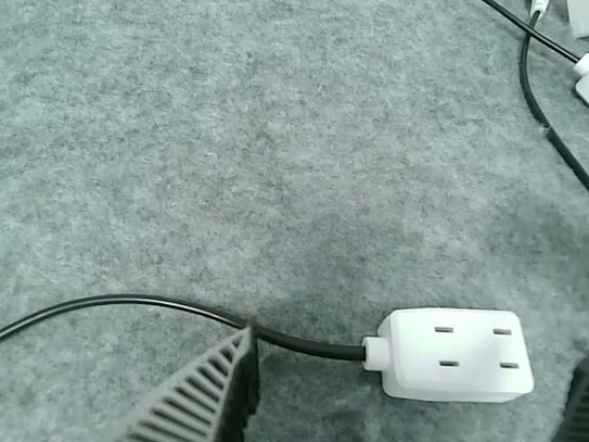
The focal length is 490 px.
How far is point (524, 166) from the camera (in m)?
0.24
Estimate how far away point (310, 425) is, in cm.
16.6
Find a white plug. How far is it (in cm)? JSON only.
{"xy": [435, 355], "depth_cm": 16.6}
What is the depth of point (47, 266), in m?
0.17
